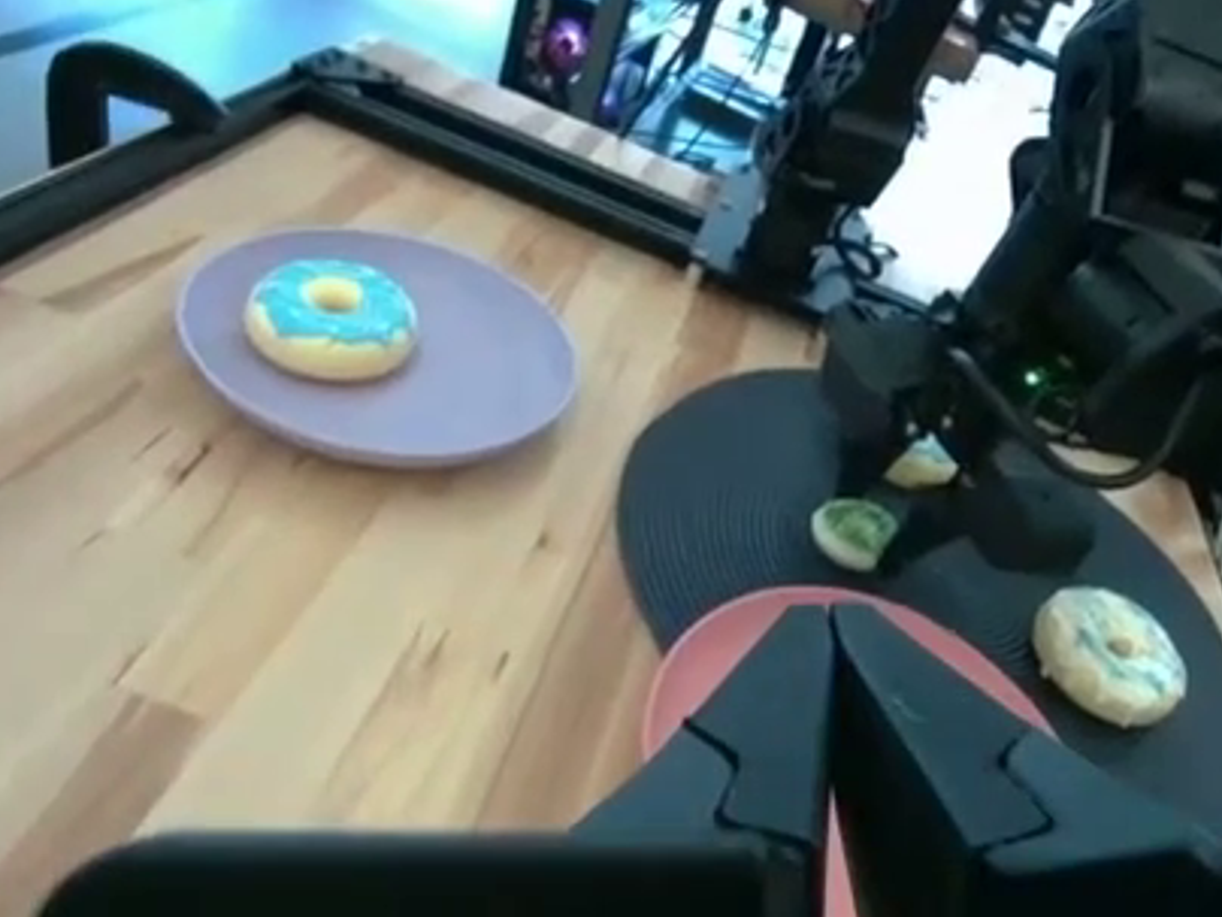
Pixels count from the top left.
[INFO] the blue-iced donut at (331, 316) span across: 80 millimeters
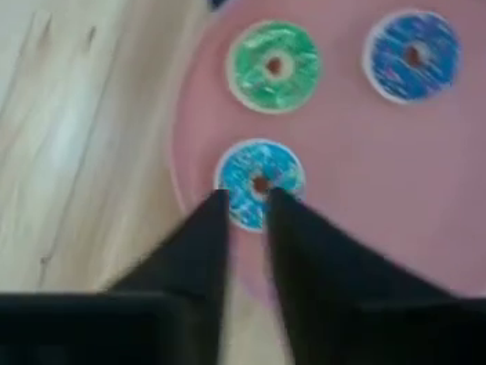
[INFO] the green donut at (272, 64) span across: 49 millimeters
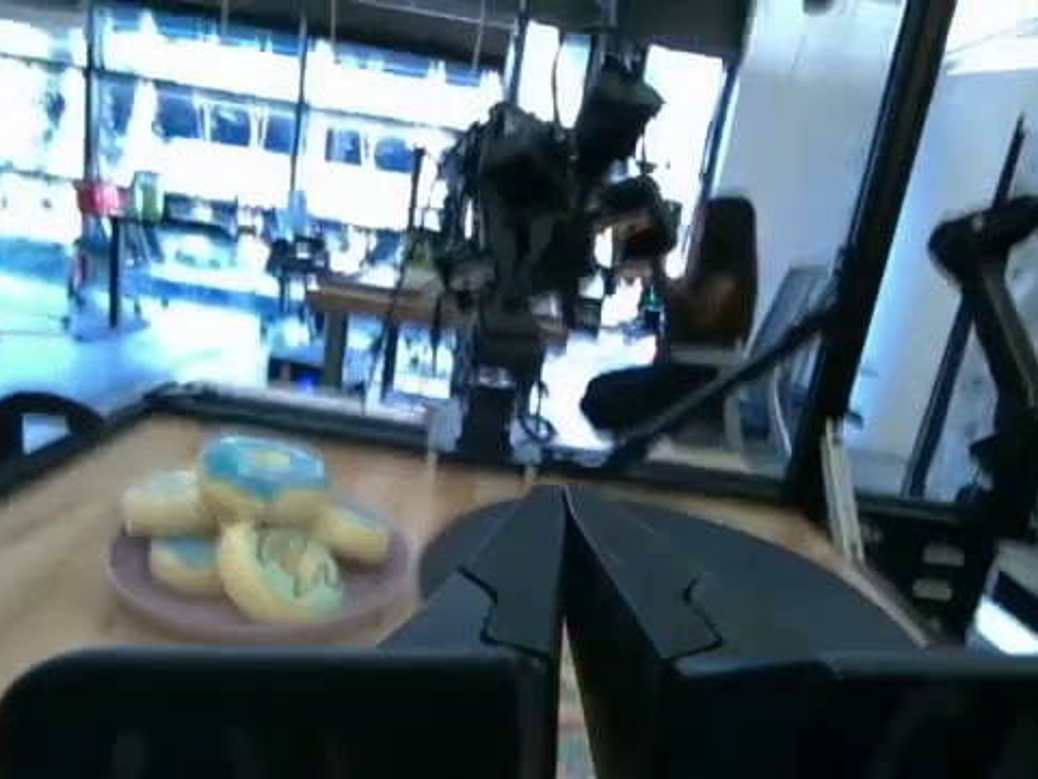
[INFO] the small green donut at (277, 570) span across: 71 millimeters
